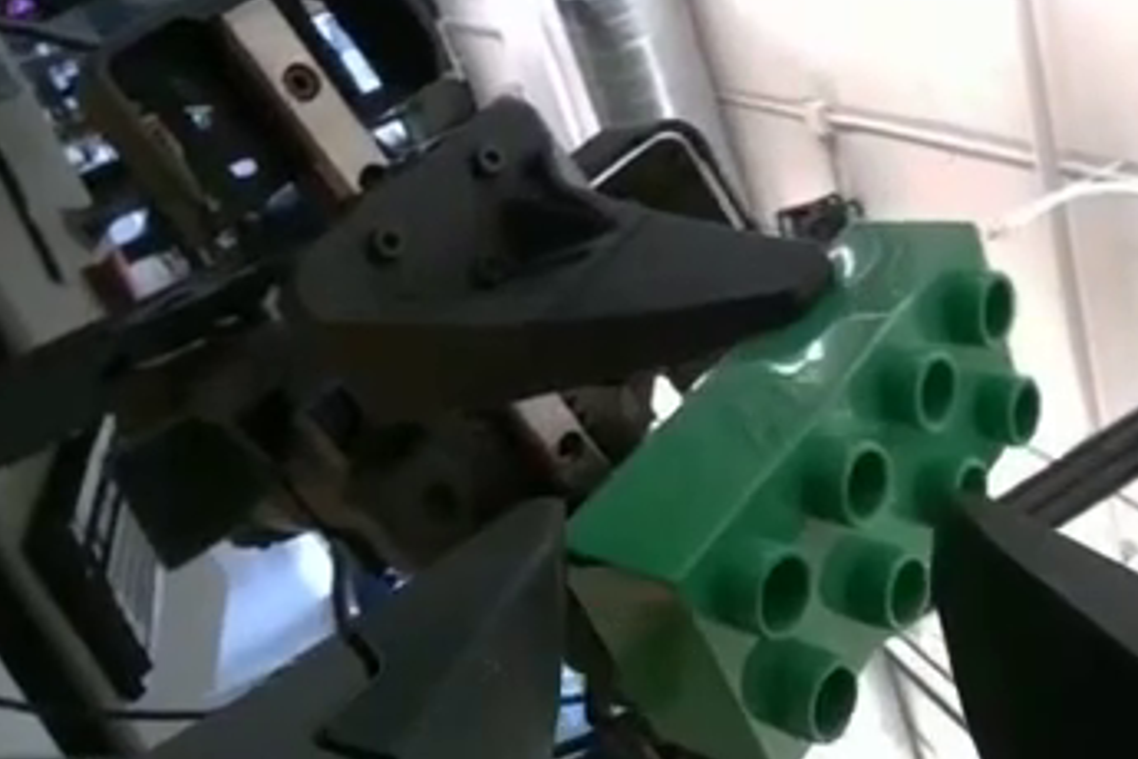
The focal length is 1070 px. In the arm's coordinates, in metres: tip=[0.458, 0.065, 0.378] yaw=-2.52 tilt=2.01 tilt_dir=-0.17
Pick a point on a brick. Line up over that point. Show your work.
Brick: at (855, 463)
Where the gripper would land: (747, 527)
Gap right in the picture ~ 0.000 m
Gap up in the picture ~ 0.004 m
Picture right, in the arm's axes = (cos(yaw), sin(yaw)) = (cos(-2.52), sin(-2.52)) = (-0.813, -0.582)
Picture up, in the arm's axes = (-sin(yaw), cos(yaw)) = (0.582, -0.813)
Move = gap right * picture right + gap up * picture up = 0.000 * (-0.813, -0.582) + 0.004 * (0.582, -0.813) = (0.002, -0.003) m
Target = tip + move = (0.458, 0.065) + (0.002, -0.003) = (0.460, 0.062) m
Length of the move = sqrt(0.002**2 + (-0.003)**2) = 0.004 m
Lined up before moving (within 0.02 m)? 0.004 < 0.02, so yes
